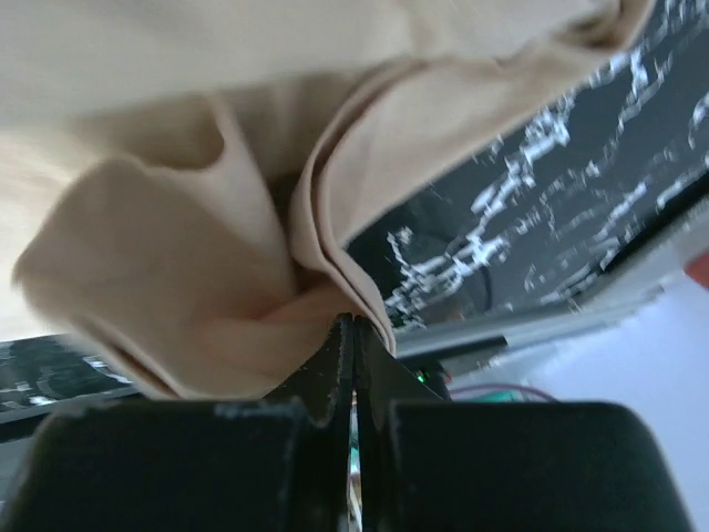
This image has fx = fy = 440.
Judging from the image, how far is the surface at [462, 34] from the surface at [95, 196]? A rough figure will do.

0.11 m.

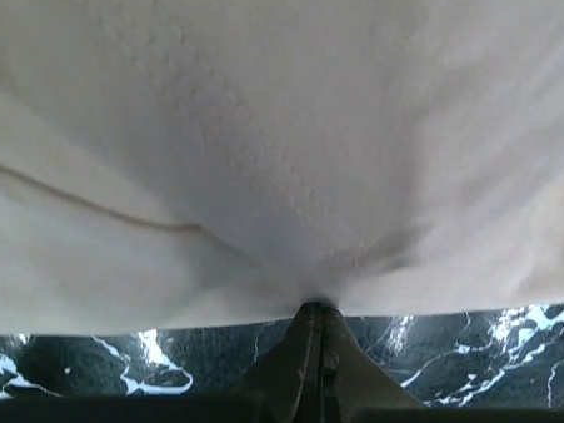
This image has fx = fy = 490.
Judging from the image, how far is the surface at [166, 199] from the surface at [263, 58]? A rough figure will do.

0.04 m.

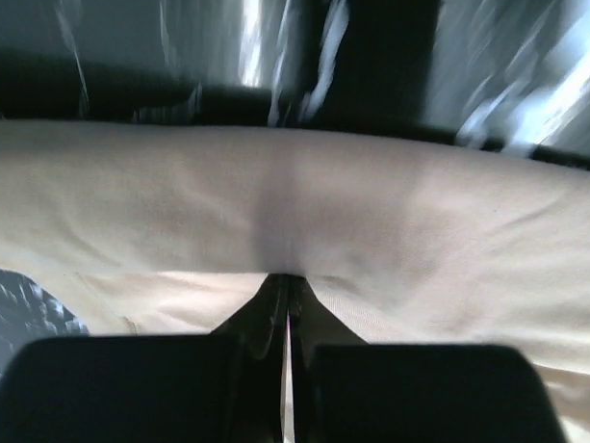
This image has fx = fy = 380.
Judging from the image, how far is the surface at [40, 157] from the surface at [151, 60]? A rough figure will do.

0.05 m.

